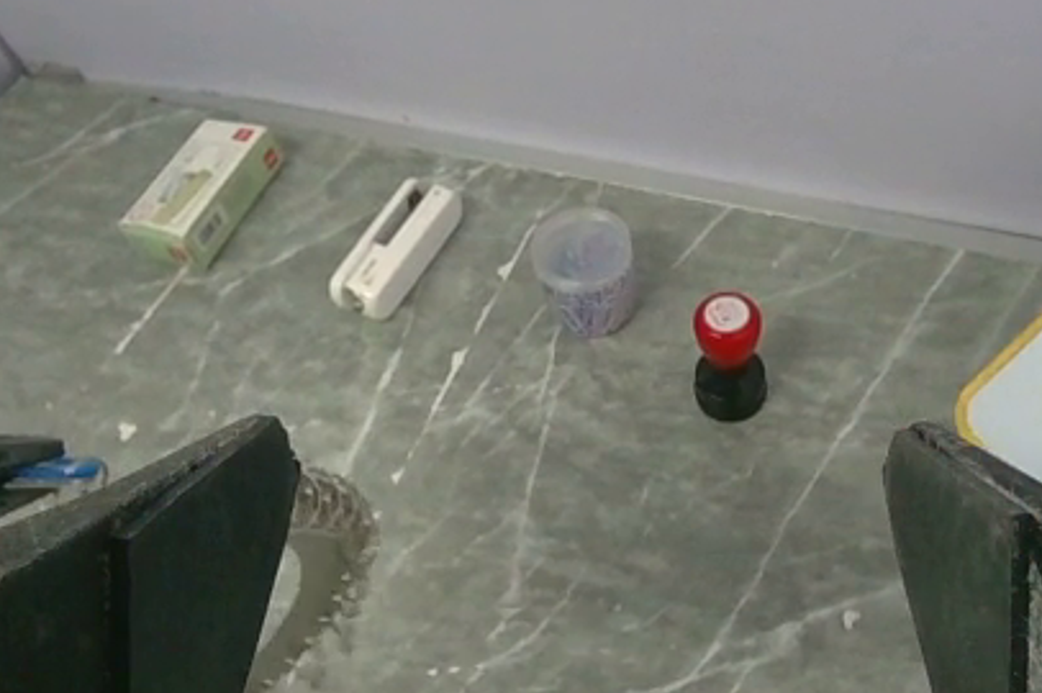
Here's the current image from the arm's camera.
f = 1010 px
<question>Which side of the image centre has room free of the green-white box at pixel (183, 219), left or right?</question>
<answer>right</answer>
<question>Pushing the green-white box at pixel (183, 219) from its right side in the image, would it travel toward the edge or the middle of the photo?</question>
<answer>the edge</answer>
